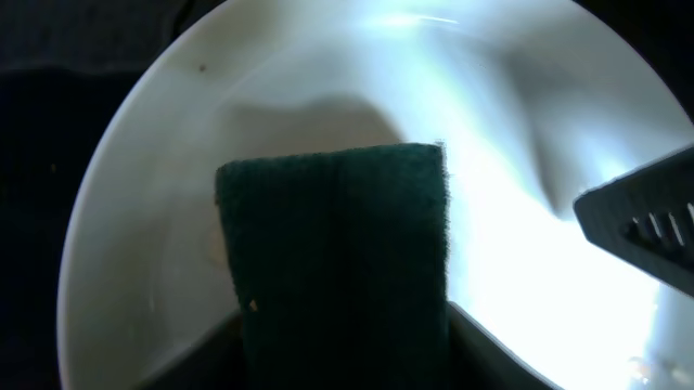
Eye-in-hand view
Prompt: So which is further, point (372, 274) or point (283, 117)?
Response: point (283, 117)

Prompt: So which is further, point (624, 108) or point (75, 367)?
Response: point (624, 108)

Prompt: What distance is point (295, 23) from the camera at?
Response: approx. 10.5 centimeters

Prompt: Compute the depth of point (640, 76) in camera coordinates.
Response: approx. 12.0 centimeters

Prompt: How far does point (549, 113) lie from the point of view of this shot?
Response: approx. 12.1 centimeters

